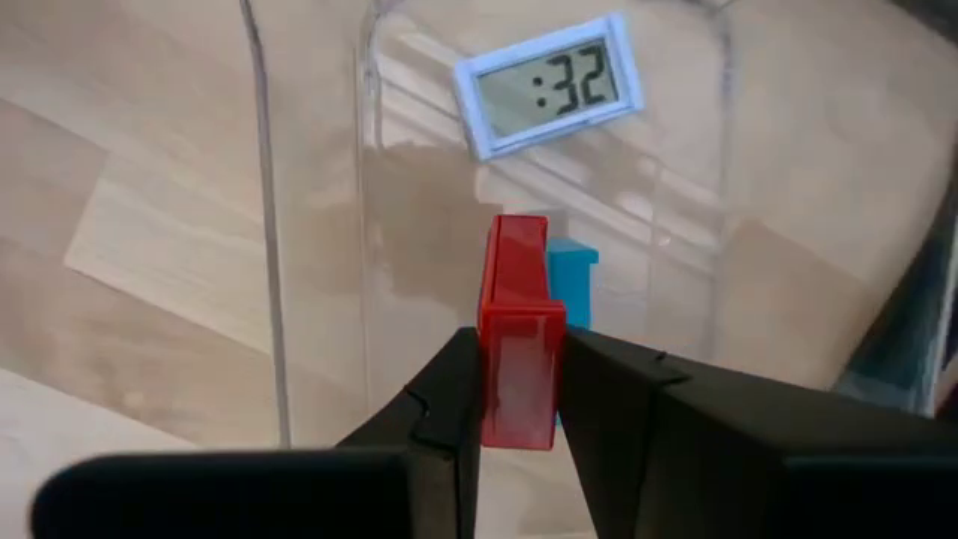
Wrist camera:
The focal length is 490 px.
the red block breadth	0.017 m
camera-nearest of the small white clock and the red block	the red block
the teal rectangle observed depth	0.166 m
